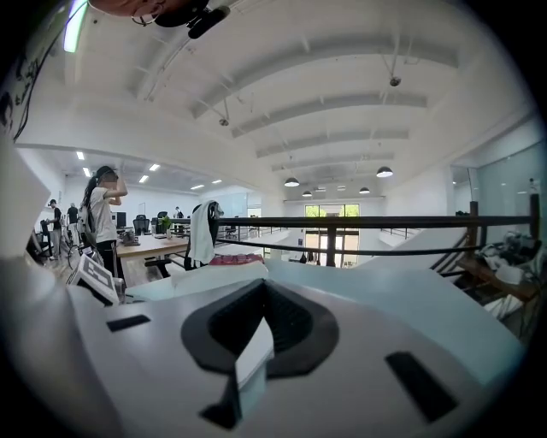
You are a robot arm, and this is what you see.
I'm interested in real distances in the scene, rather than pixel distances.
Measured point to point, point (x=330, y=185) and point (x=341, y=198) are 0.9 m apart.
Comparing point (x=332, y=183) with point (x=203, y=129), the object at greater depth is point (x=332, y=183).
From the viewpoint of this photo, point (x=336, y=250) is 0.8 m away.
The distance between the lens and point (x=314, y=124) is 3.3 m.
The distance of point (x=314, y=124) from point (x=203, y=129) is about 3.2 m.
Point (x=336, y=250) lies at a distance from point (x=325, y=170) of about 6.0 m.
